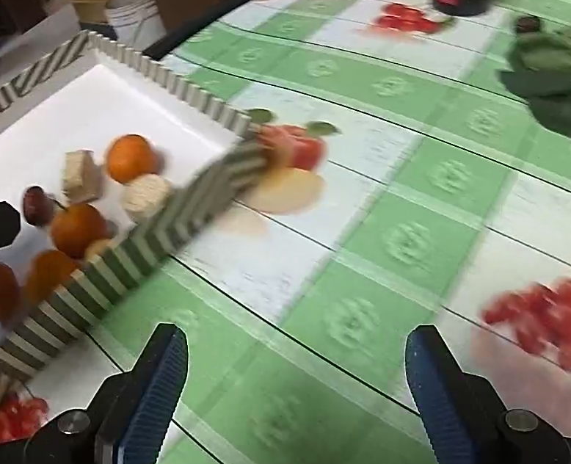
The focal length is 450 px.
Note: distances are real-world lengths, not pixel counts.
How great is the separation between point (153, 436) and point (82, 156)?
0.213m

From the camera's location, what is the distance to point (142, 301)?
0.720 feet

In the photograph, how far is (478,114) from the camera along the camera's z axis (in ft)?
0.837

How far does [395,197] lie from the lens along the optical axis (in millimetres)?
229

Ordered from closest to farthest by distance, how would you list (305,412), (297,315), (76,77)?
(305,412) → (297,315) → (76,77)

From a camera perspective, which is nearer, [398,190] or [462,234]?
[462,234]

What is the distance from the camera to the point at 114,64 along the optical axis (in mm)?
331

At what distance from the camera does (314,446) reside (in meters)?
0.162

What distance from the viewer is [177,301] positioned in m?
0.216

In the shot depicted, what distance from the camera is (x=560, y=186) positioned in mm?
210

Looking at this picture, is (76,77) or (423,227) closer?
(423,227)

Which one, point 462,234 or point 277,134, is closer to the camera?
point 462,234

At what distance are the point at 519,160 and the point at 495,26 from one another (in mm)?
166

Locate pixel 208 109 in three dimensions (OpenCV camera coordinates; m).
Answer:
(-0.045, -0.071, 0.255)

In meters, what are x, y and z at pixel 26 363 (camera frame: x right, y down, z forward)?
(-0.127, 0.066, 0.190)

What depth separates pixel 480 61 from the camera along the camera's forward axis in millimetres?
290

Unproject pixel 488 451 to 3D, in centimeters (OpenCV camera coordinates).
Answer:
(3.6, 4.0, 6.9)

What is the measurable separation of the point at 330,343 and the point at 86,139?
22.8cm

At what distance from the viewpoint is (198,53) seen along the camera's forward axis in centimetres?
36.5

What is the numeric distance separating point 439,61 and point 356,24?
9.0 centimetres

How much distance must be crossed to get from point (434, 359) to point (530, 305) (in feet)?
0.349

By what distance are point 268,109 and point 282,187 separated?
0.075 m

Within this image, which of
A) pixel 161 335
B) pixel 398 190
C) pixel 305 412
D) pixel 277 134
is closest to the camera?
pixel 161 335
